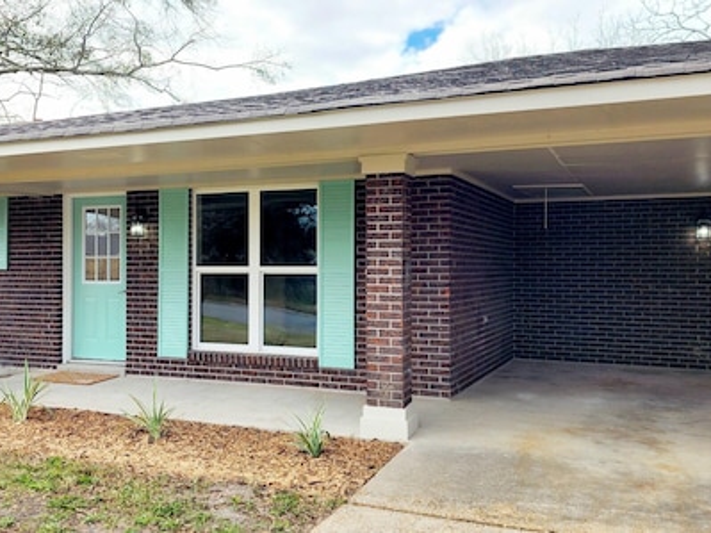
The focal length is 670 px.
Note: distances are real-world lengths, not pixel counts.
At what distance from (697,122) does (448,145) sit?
167 cm

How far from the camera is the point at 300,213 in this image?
24.3 ft

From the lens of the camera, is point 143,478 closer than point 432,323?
Yes

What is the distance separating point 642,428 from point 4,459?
517 cm

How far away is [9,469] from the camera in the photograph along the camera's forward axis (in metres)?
4.54

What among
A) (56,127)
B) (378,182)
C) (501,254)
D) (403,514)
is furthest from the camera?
(501,254)

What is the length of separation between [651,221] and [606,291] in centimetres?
107

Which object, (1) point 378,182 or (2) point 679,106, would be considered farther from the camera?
(1) point 378,182

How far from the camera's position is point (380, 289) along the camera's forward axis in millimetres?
5500

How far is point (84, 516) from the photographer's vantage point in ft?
12.2

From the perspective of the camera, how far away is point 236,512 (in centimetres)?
385

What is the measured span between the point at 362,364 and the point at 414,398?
2.08 feet

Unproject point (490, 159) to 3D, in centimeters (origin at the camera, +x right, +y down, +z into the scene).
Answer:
(117, -93, 605)

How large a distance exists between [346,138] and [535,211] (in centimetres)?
544

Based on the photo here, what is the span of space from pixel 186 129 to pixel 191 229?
2908 millimetres

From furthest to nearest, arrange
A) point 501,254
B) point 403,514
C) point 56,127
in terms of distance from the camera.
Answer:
point 501,254 > point 56,127 > point 403,514

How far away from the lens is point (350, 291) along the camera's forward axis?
23.5 ft

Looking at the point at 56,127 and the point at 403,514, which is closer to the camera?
the point at 403,514

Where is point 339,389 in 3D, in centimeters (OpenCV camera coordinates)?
(-18, 132, 724)

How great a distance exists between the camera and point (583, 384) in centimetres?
805

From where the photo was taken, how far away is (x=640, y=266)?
9.46 m

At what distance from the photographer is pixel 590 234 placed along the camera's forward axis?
9.65m

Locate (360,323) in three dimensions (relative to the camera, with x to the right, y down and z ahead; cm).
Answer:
(5, 60, 715)
